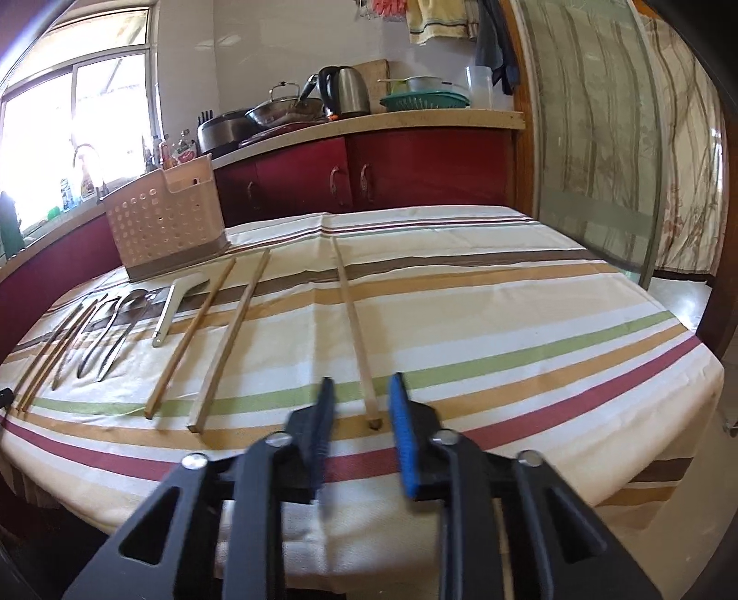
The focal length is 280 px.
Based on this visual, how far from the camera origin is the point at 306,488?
0.210ft

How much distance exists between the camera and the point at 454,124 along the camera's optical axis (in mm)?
458

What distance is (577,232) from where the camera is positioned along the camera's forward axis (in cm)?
105.3

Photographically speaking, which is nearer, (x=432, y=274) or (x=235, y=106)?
(x=432, y=274)

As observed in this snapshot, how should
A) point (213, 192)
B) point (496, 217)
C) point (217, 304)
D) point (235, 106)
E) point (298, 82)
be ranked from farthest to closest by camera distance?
point (235, 106), point (298, 82), point (496, 217), point (213, 192), point (217, 304)

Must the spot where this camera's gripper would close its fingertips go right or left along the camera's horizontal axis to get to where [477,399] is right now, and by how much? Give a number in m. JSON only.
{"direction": "right", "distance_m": 0.053}

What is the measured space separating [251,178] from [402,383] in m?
0.93

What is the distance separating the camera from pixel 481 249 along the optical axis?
270 millimetres

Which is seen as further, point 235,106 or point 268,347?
point 235,106

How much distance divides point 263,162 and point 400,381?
86.9 centimetres

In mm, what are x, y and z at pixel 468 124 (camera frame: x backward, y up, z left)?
(-444, 387, -218)

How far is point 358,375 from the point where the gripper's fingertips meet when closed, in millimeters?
15

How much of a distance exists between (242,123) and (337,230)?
41.59 inches

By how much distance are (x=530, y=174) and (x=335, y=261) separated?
1.02 meters

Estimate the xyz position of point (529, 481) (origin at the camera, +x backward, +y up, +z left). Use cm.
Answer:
(-5.6, -4.4, -4.5)

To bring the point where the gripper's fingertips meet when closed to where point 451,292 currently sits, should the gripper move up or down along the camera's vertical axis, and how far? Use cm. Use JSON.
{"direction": "up", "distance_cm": 5.3}

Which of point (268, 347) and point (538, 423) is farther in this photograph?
point (268, 347)

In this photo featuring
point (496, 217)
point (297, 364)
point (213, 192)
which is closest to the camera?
point (297, 364)

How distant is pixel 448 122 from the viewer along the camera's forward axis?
1.510 feet

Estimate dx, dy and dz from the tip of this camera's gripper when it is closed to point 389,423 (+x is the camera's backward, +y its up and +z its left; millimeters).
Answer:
(14, -10, -12)

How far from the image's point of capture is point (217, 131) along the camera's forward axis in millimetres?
921

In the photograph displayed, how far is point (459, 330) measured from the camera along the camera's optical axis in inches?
6.46

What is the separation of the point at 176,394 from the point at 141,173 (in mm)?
1652

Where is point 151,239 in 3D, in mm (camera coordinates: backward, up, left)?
(-309, 108, 295)

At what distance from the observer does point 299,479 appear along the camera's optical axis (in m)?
0.07

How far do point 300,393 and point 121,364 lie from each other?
0.17 meters

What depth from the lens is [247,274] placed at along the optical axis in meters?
0.27
